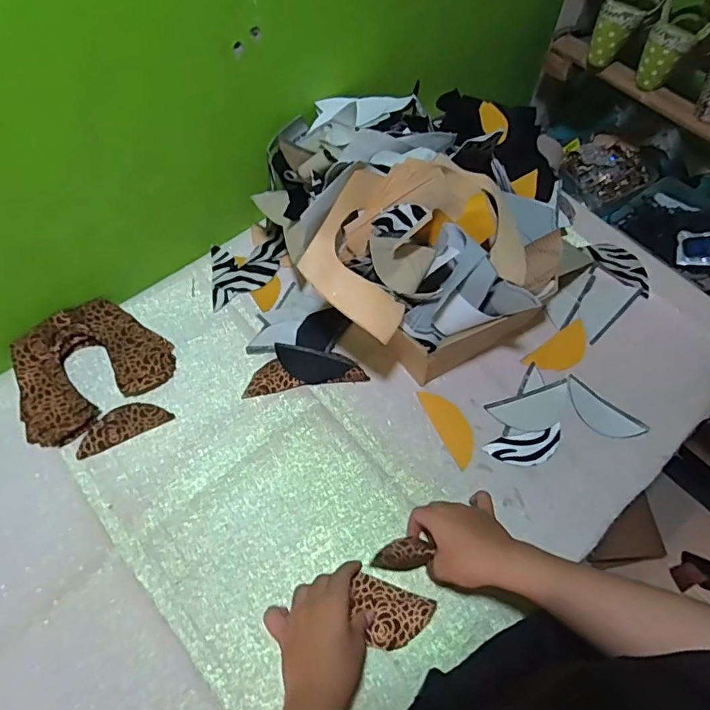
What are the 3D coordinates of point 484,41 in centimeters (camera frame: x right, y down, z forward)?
(23.1, -55.9, 88.4)

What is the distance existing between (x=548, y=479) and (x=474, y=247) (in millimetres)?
286

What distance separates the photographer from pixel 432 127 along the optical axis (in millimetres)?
667

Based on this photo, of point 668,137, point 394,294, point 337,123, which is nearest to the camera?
point 394,294

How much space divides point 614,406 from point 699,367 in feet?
0.451

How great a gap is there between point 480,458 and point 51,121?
0.574 meters

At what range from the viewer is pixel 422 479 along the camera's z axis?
615mm

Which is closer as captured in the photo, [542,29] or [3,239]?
[3,239]

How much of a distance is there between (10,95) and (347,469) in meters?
0.497

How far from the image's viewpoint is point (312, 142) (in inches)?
22.45

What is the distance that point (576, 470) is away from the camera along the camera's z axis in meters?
0.618

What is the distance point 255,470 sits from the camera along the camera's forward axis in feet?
2.007

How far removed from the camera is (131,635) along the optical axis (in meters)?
0.539

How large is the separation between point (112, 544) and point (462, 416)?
0.411 metres

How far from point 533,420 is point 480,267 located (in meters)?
0.217

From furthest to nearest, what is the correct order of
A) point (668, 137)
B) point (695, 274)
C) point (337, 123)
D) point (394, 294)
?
point (668, 137) > point (695, 274) > point (337, 123) > point (394, 294)

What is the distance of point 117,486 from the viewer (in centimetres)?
60.0

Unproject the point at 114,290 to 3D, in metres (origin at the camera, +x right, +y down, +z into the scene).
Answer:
(-0.308, -0.084, 0.679)

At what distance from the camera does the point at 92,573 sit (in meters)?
0.562

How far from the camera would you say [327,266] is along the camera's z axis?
537 mm

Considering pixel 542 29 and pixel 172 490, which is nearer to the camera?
pixel 172 490

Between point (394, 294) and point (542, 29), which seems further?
point (542, 29)

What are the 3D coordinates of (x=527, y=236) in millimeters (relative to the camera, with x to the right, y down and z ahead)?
(210, -145, 620)
